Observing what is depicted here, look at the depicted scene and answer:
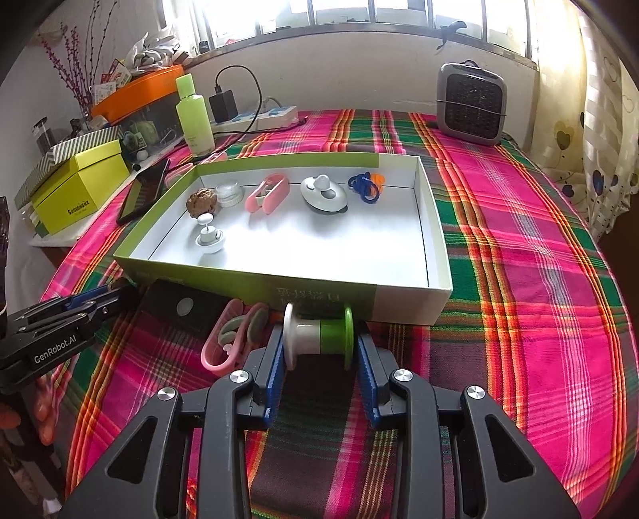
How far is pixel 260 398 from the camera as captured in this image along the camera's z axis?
0.237 ft

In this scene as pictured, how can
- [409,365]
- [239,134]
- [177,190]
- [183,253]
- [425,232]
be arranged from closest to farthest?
[409,365], [425,232], [183,253], [177,190], [239,134]

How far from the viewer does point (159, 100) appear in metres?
0.40

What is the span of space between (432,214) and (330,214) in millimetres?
86

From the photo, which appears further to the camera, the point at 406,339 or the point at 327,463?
the point at 406,339

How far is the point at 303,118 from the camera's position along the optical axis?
42.4cm

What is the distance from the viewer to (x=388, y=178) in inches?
8.41

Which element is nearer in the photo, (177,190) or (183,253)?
(183,253)

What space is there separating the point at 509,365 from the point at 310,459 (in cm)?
12.1

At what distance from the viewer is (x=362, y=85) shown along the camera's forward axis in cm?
45.8

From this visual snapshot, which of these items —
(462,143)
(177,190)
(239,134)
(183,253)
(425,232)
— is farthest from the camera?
(239,134)

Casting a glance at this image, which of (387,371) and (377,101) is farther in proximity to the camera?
(377,101)

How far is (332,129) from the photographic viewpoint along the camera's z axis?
14.03 inches

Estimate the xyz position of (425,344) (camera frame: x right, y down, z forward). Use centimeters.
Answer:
(6.0, 4.3, 12.3)

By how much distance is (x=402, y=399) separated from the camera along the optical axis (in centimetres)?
7.1

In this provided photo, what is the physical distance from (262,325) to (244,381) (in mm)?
58

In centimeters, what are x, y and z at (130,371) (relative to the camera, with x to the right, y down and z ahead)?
(-13.2, 7.4, 12.5)

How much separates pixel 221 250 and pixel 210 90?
2.017 ft

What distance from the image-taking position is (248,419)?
0.07 meters

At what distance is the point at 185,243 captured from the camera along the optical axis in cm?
20.2

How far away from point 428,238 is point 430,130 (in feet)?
1.01

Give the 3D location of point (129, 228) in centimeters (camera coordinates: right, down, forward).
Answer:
(-24.5, -5.2, 24.8)

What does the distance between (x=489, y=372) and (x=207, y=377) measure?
0.16 metres
